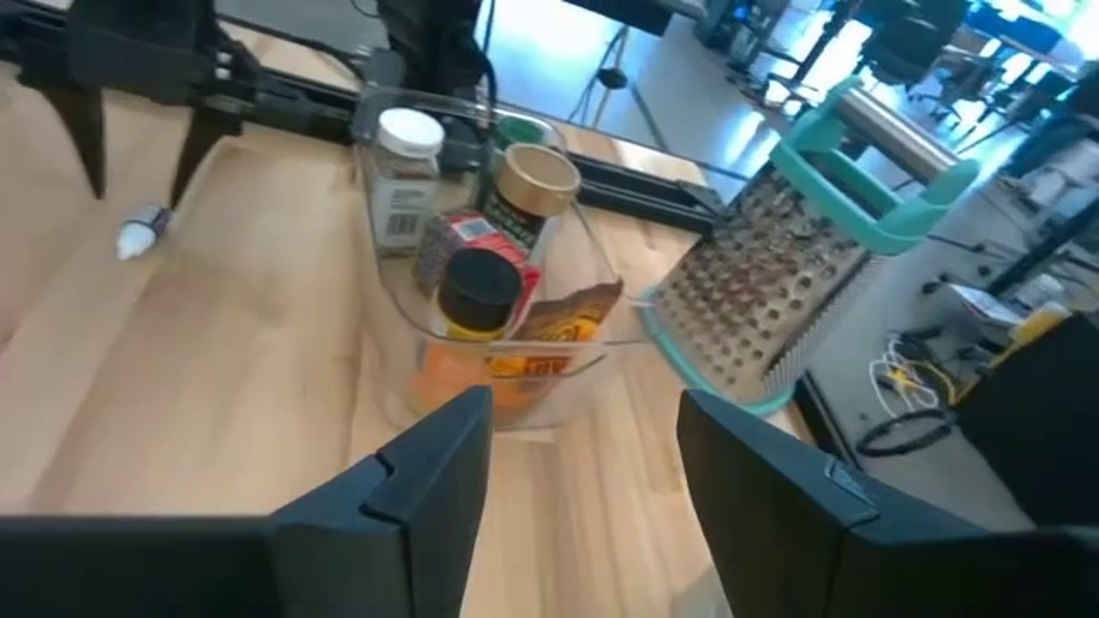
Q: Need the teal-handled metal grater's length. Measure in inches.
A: 9.8 inches
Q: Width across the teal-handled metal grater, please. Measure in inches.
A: 4.6 inches
